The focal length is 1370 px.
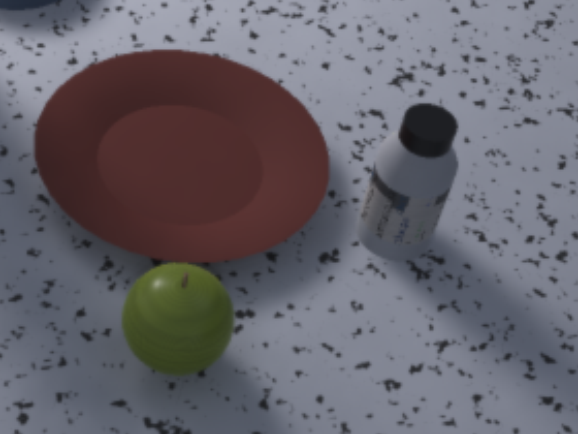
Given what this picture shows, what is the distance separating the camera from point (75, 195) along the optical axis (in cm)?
79.0

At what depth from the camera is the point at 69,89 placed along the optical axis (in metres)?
0.844

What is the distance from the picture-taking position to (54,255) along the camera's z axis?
30.47 inches

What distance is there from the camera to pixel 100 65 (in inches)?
33.98

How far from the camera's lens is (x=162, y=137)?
0.846m

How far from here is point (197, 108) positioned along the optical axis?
0.869 m

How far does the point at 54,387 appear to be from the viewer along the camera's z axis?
2.342ft

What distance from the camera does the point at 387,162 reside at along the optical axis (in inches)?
30.47

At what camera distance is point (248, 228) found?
0.798 metres
